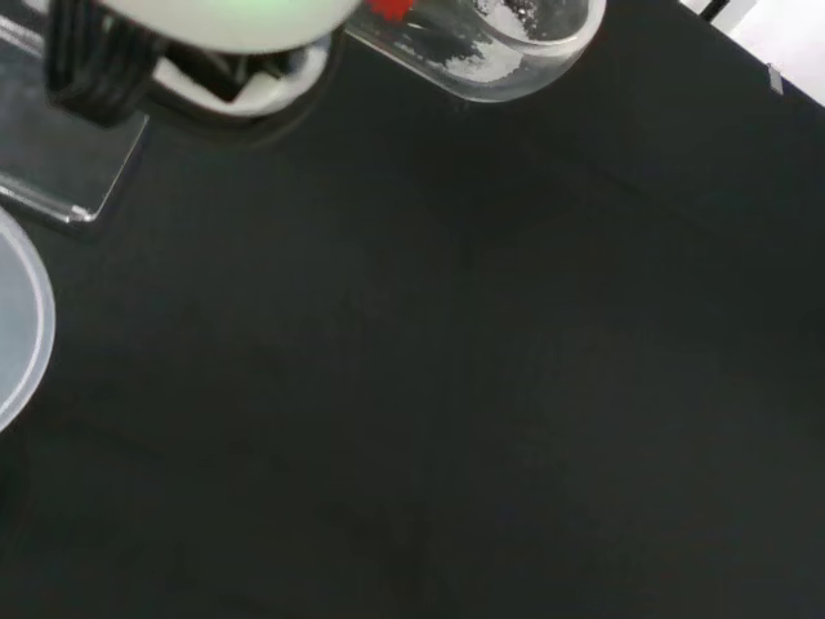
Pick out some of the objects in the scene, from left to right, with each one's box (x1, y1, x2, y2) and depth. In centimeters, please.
- clear plastic tray: [0, 15, 147, 227]; 41.7 cm
- translucent plastic container: [0, 210, 55, 431]; 23.6 cm

